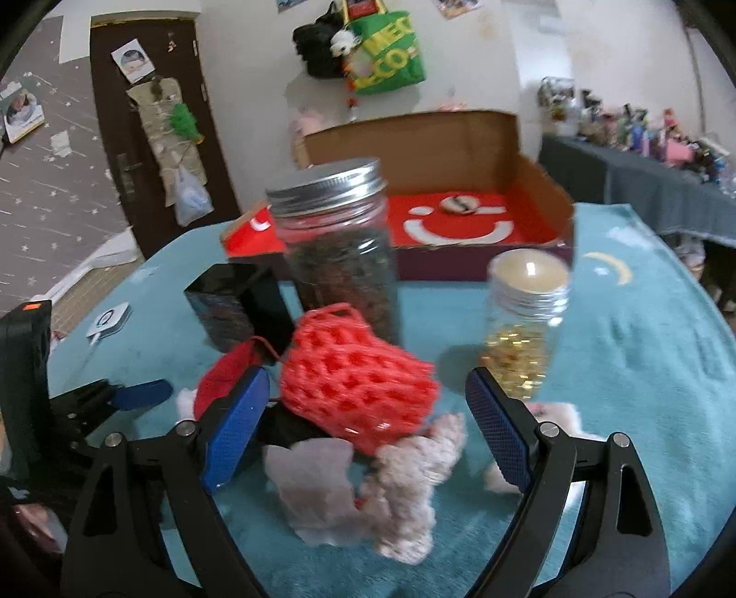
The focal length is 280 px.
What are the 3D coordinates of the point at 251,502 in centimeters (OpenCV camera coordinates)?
(-6.3, 11.5, 11.6)

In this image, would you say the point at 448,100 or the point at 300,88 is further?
the point at 300,88

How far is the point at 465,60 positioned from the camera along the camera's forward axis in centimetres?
90.7

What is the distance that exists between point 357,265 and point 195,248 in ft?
1.65

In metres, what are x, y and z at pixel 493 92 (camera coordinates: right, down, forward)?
(0.585, -0.919, 0.964)

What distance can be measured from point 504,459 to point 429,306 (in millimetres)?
163

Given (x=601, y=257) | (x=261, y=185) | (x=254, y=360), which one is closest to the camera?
(x=254, y=360)

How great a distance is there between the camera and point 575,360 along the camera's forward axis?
14.9 cm

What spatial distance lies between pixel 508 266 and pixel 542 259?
0.063ft

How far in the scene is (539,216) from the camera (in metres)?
0.27

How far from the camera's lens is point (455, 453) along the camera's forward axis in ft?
0.35

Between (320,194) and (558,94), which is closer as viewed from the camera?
(320,194)

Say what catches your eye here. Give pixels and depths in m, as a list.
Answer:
- dark jar (342, 257): 0.125 m

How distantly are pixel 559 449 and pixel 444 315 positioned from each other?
0.16 m

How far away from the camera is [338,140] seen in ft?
1.42

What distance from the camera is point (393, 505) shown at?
83 millimetres

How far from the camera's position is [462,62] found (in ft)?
3.01

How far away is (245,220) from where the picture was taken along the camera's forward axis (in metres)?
0.33
